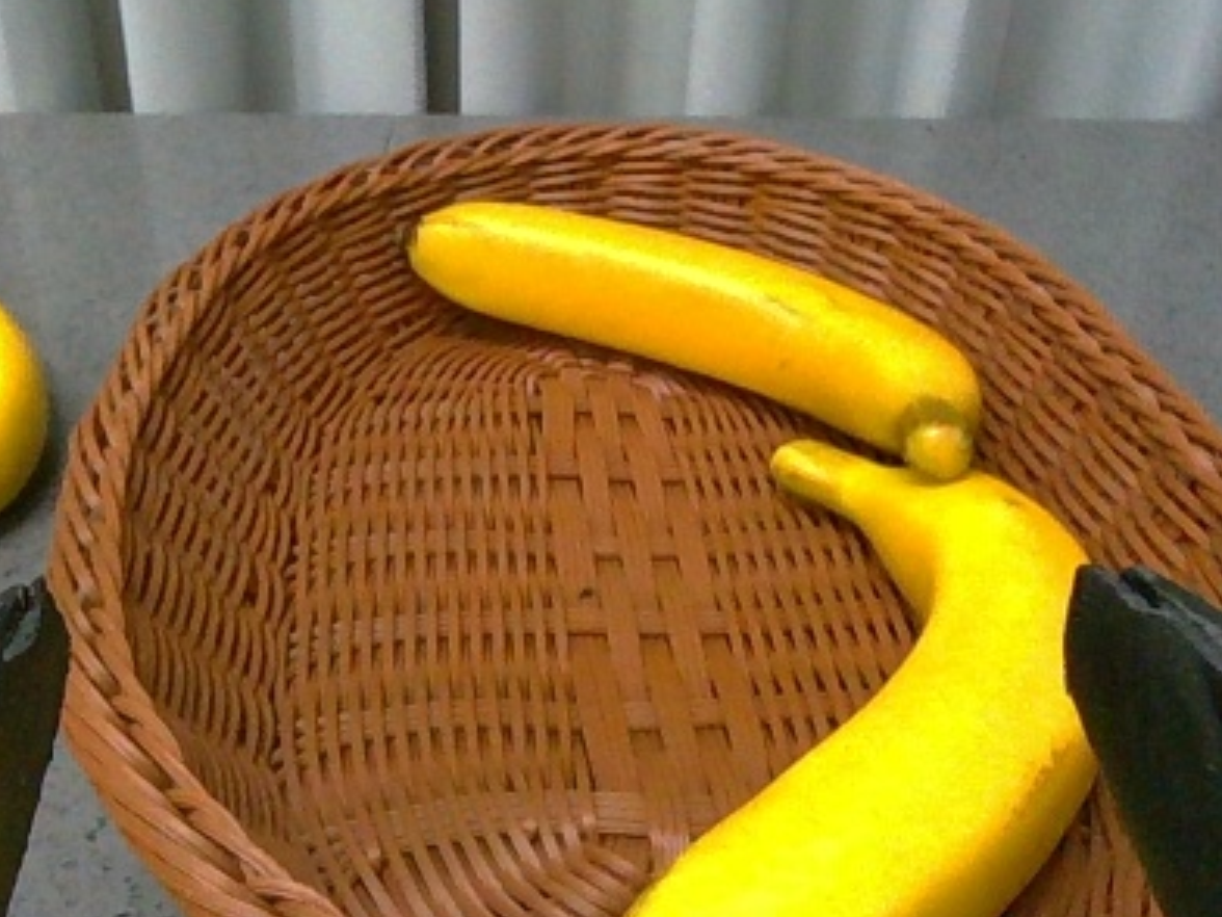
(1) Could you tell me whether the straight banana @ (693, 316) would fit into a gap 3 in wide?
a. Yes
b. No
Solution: a
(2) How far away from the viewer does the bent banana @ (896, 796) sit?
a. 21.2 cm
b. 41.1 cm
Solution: a
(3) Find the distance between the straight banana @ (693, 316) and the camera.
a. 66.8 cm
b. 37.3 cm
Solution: b
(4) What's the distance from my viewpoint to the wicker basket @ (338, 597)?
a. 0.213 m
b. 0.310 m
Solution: b
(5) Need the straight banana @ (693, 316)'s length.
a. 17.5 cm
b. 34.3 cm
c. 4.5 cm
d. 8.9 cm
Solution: a
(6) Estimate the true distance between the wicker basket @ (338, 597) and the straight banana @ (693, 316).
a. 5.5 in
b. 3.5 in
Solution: a
